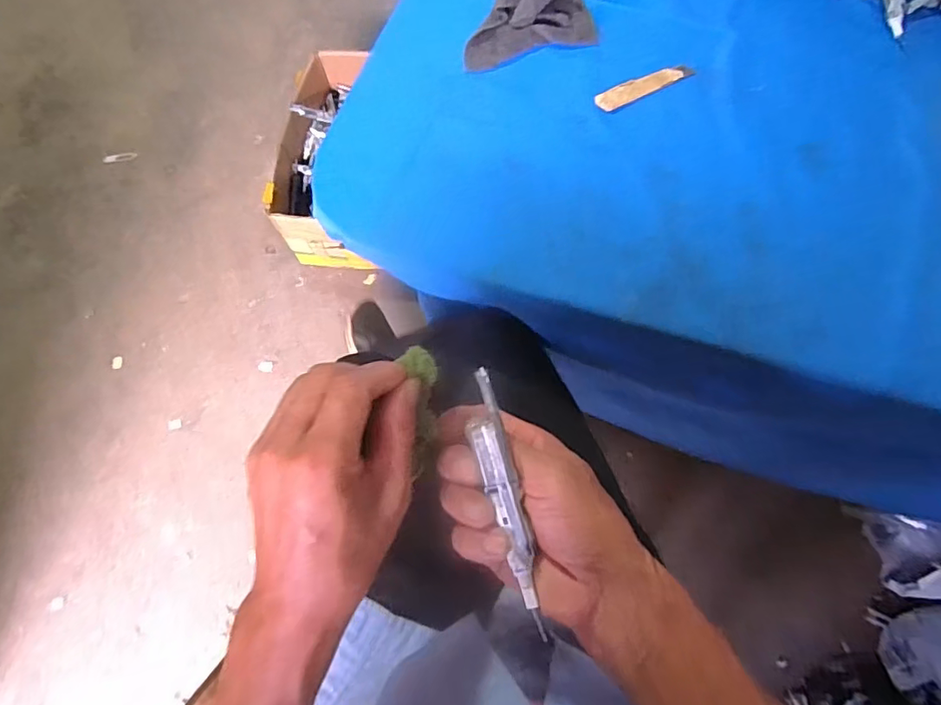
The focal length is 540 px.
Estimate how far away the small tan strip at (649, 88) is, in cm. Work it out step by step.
Edges: (597, 107), (686, 66)
Real size across the line of sight ≈ 10.2 cm
Apparent size = √((686 − 597)² + (107 − 66)²) = 98 px
Depth = focal length × real size / apparent size = 540 × 10.2 / 98 = 56.2 cm
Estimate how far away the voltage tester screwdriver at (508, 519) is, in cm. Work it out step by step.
Edges: (475, 374), (549, 637)
Real size across the line of sight ≈ 15.3 cm
Apparent size = √((549 − 475)² + (637 − 374)²) = 273 px
Depth = focal length × real size / apparent size = 540 × 15.3 / 273 = 30.3 cm
